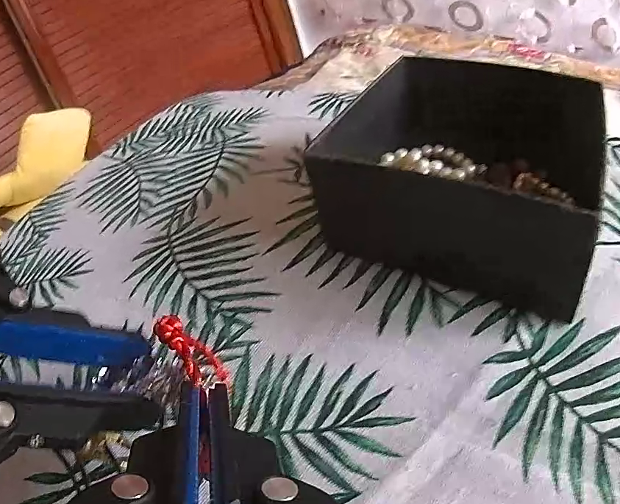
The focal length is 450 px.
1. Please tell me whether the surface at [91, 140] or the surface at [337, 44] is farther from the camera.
the surface at [337, 44]
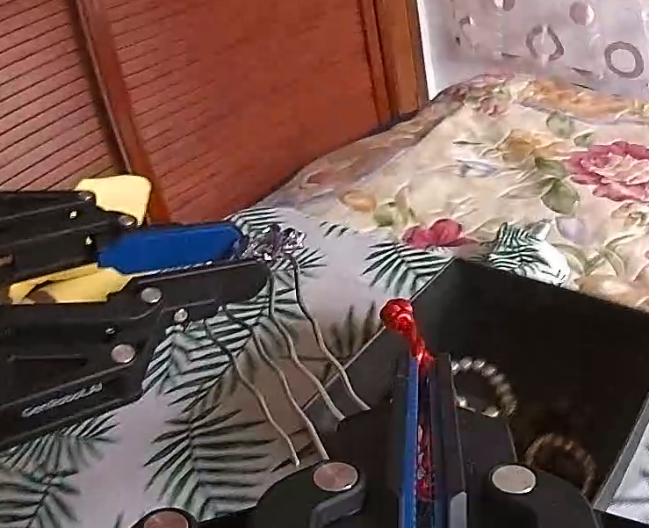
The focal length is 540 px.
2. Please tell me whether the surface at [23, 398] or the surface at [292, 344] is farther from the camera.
the surface at [292, 344]
